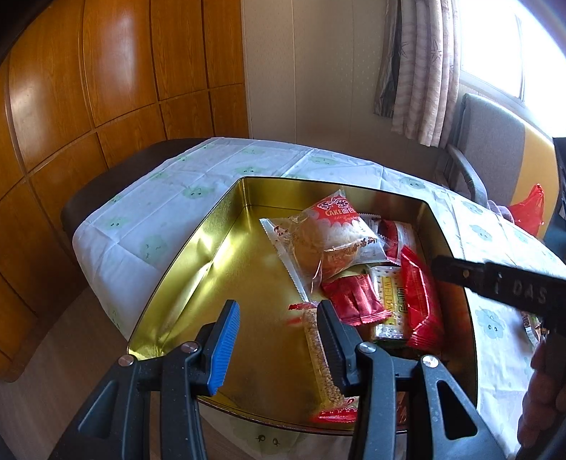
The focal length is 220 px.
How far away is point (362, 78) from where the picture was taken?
104.1cm

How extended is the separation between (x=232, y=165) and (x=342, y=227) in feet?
1.13

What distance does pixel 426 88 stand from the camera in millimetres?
706

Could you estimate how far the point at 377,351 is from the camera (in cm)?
7.0

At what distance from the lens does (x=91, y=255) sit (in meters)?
0.27

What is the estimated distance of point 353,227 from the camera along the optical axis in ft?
0.71

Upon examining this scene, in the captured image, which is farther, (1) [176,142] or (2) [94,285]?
(1) [176,142]

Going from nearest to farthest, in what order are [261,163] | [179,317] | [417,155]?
[179,317], [261,163], [417,155]

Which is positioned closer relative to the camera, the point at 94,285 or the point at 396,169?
the point at 94,285

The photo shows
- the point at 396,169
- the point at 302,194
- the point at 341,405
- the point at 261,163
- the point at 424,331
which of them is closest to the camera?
the point at 341,405

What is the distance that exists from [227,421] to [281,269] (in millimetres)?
171

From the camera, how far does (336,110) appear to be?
4.120ft

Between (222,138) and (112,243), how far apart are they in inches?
19.80

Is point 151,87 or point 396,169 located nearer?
point 151,87

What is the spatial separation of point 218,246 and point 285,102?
4.808ft

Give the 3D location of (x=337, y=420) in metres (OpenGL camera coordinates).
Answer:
(0.040, -0.133, -0.109)

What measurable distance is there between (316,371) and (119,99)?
1.21 m

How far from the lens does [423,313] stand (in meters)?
0.16

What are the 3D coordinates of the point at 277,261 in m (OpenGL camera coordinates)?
(-0.006, -0.037, -0.254)

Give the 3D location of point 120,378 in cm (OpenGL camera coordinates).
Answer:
(-5.5, -4.9, -4.6)

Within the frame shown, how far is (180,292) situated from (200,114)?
1.35 m

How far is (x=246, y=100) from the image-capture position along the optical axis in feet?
4.99

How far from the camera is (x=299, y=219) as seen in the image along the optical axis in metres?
0.23
